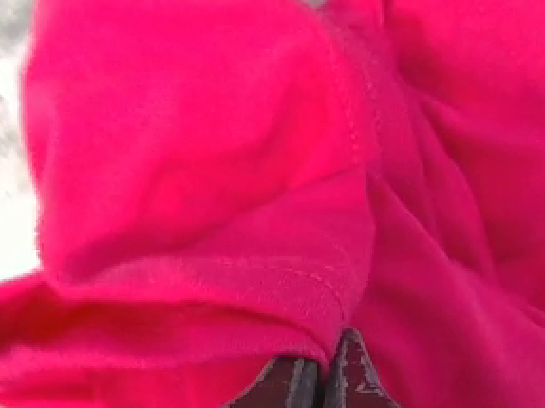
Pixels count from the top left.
In this image, the depth of the spot at [255, 247] is roughly 16.6 centimeters.
The distance from the camera to the spot at [373, 388] comes out to 10.5 centimeters.
The distance from the camera to the spot at [236, 325] comes out to 14.4 centimeters.
Seen from the camera, the spot at [93, 103] lies at a depth of 19.4 centimeters.
The spot at [236, 181] has a depth from the camera of 18.8 centimeters.
The estimated depth of the spot at [346, 319] from the camera is 14.9 centimeters.
